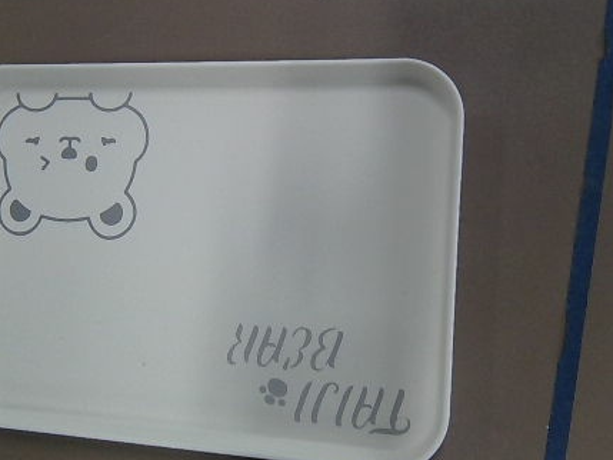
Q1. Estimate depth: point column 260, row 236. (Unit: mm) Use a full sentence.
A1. Point column 260, row 236 has a depth from the camera of 380 millimetres.

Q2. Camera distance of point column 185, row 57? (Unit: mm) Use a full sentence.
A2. Point column 185, row 57 has a depth from the camera of 400 millimetres.

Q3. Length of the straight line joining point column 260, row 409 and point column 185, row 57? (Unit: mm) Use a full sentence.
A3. Point column 260, row 409 and point column 185, row 57 are 213 millimetres apart.

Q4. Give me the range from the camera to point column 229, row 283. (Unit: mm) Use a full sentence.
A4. The camera is separated from point column 229, row 283 by 380 millimetres.

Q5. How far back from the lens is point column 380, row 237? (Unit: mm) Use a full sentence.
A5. Point column 380, row 237 lies at roughly 368 millimetres from the camera.

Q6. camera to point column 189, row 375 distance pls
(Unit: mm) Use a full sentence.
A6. The range from the camera to point column 189, row 375 is 378 millimetres.

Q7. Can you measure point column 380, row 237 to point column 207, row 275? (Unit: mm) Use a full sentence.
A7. The direct distance between point column 380, row 237 and point column 207, row 275 works out to 102 millimetres.

